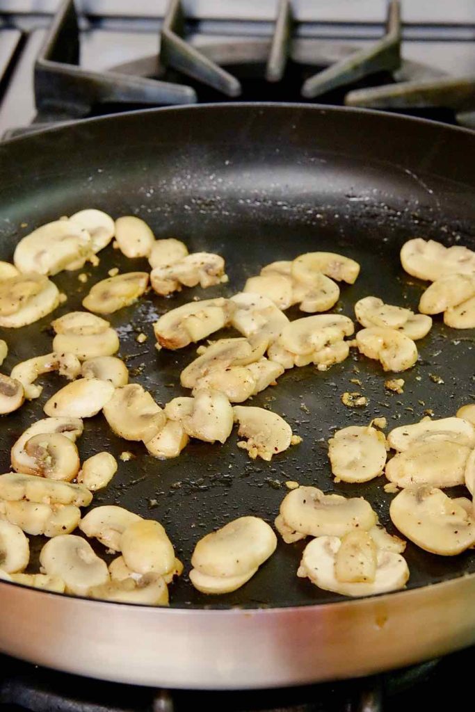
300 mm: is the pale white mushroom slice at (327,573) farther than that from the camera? yes
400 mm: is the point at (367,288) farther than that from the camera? yes
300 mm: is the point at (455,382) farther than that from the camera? yes
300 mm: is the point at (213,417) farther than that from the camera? yes
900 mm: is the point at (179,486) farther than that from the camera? no
